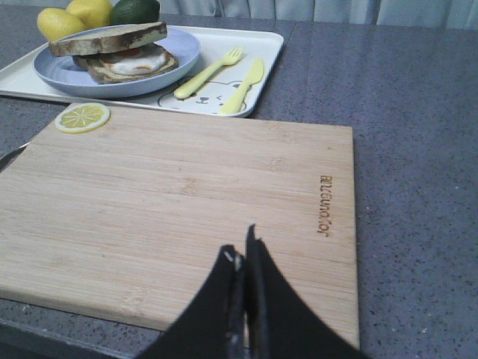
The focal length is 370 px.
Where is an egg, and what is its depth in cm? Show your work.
Location: (143, 60)
Edges: (106, 67), (165, 55)
Size in the image = sqrt((165 - 106)^2 + (67 - 55)^2) = 60 px
True size ≈ 7.5 cm
Distance from the camera = focal length * true size / size in the image = 370 * 7.5 / 60 = 46.2 cm
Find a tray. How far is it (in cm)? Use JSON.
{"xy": [20, 81], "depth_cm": 52.1}
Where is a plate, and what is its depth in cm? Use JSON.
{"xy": [60, 72], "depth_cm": 51.0}
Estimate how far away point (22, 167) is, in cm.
35.0
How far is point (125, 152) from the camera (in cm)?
36.4
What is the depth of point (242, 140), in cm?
37.4
